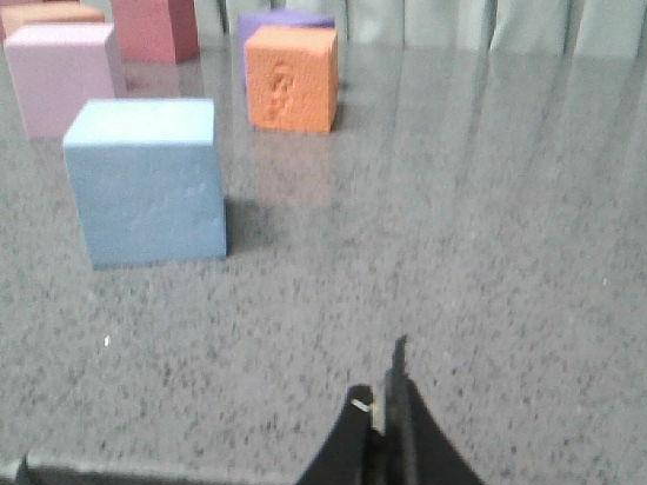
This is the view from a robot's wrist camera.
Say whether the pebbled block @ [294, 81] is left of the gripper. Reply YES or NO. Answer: YES
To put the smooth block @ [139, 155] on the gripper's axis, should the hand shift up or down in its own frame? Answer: In gripper coordinates, pointing straight at the smooth block @ [139, 155] requires the gripper to move up.
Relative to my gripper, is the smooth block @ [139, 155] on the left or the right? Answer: My answer: left.
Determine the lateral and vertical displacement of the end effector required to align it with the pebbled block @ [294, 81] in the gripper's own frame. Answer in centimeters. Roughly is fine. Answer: Move the gripper 6 centimeters to the left and 5 centimeters up.
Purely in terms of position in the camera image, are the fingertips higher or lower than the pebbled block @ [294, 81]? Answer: The fingertips are lower in the camera image.
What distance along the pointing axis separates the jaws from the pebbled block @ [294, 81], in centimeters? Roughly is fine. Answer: 33 centimeters in the pointing direction.
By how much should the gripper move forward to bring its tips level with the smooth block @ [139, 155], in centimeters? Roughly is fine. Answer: 15 centimeters ahead.
